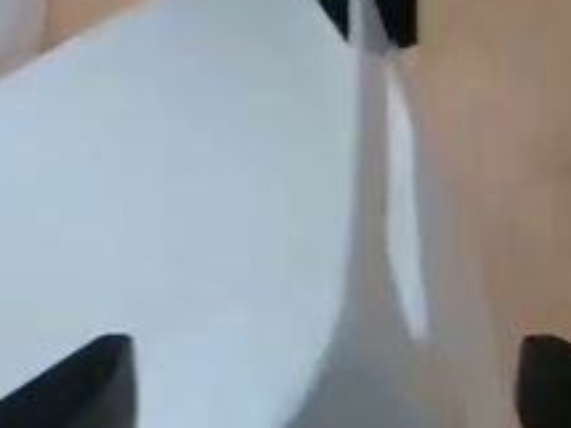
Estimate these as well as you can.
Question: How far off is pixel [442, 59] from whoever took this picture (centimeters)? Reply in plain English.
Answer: Pixel [442, 59] is at a depth of 35.1 cm.

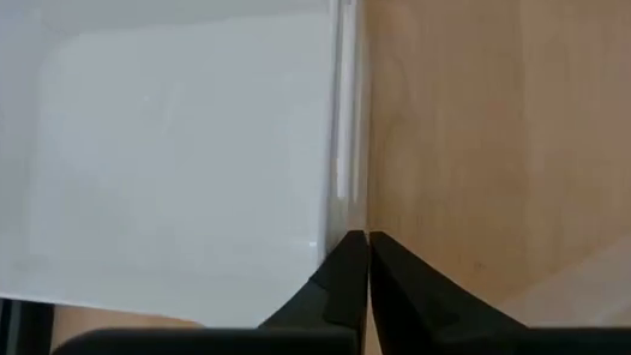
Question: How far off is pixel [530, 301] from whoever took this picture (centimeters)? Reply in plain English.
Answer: Pixel [530, 301] is at a depth of 16.1 cm.

